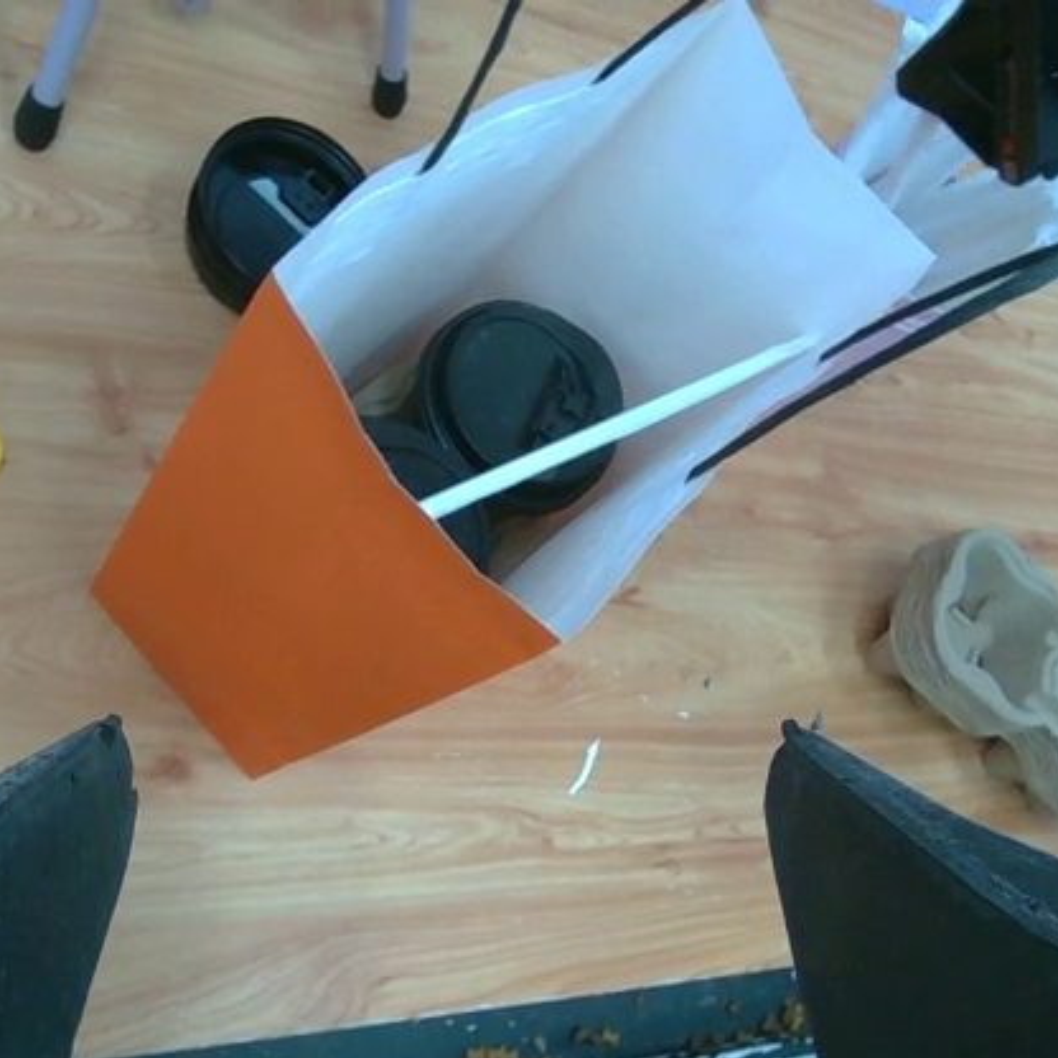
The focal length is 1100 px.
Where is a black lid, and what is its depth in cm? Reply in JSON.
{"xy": [278, 176], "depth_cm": 53.4}
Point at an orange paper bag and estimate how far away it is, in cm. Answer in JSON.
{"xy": [639, 202], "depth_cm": 40.6}
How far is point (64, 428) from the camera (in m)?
0.493
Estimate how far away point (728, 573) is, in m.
0.641
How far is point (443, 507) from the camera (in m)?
0.371
